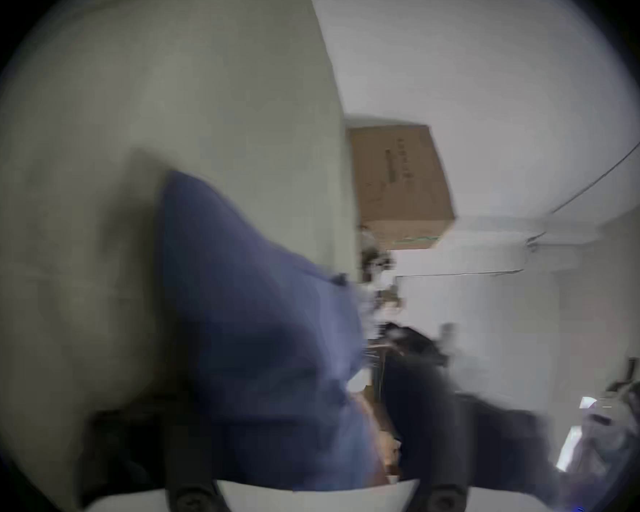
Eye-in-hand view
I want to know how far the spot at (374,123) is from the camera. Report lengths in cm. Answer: 100.4 cm.
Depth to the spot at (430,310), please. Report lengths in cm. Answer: The depth is 353.5 cm.
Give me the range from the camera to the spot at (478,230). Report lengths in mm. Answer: Looks like 2304 mm.
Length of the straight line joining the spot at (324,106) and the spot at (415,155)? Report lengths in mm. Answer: 769 mm
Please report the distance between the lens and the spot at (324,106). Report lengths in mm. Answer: I'd say 370 mm.
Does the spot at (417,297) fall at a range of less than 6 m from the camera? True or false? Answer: True
